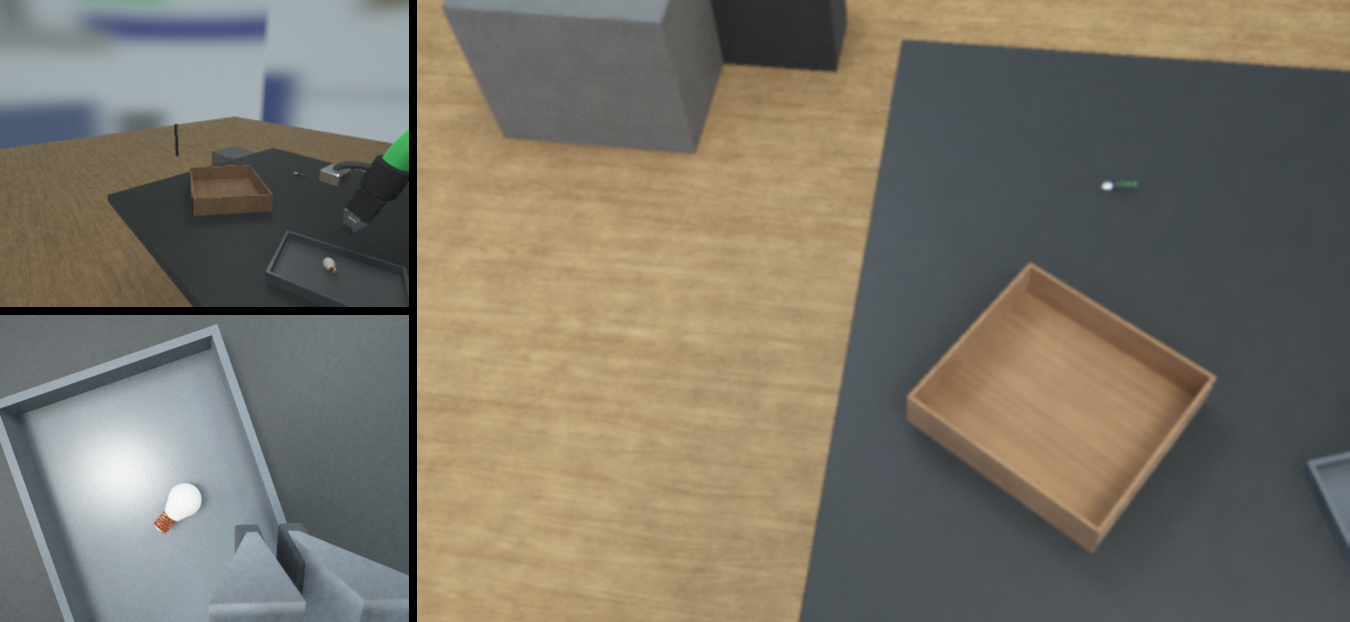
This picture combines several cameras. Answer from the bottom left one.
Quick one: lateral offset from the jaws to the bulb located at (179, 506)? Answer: My estimate is 4.2cm left.
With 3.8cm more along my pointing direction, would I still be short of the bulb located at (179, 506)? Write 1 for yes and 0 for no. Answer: 1
